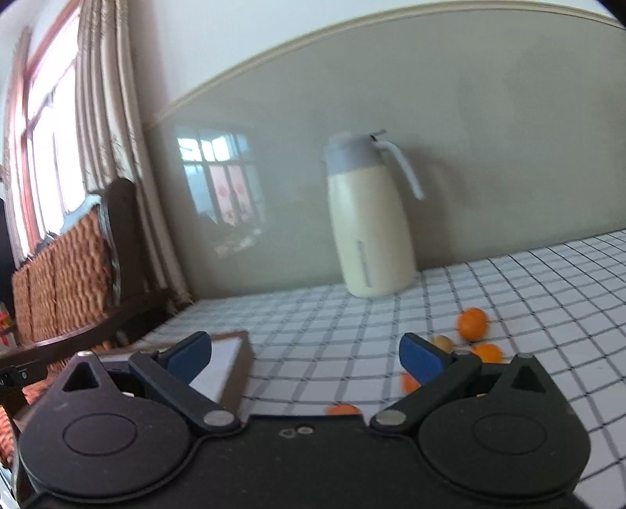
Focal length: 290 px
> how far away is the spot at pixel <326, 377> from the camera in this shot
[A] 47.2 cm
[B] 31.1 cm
B
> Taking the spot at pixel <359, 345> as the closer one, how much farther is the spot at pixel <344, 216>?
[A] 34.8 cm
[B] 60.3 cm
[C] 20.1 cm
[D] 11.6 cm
D
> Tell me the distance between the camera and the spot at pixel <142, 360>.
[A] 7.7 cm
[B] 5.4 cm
A
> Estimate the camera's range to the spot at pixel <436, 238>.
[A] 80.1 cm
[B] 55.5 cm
B
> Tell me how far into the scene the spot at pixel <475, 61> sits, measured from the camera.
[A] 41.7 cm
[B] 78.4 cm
A
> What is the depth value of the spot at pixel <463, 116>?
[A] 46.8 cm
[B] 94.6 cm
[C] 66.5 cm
A
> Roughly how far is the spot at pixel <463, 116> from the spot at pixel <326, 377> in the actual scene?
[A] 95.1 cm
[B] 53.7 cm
B
